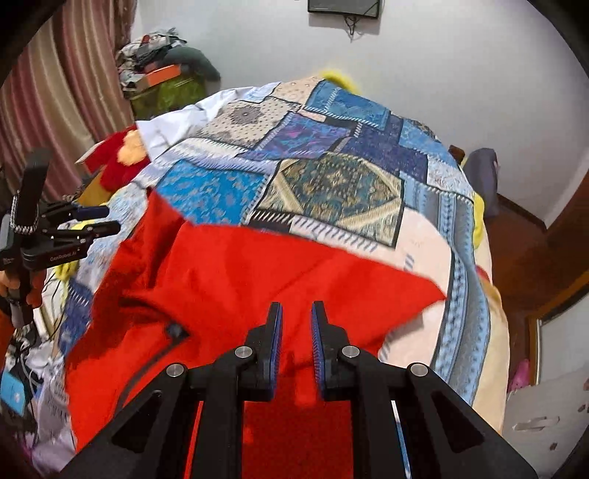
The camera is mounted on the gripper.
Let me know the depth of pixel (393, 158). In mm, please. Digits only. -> 458
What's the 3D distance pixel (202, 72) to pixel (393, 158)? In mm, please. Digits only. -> 1596
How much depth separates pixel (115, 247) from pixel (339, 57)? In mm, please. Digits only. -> 671
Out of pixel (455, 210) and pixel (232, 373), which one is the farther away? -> pixel (455, 210)
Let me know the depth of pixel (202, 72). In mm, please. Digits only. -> 1184
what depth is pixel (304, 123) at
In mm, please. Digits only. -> 587
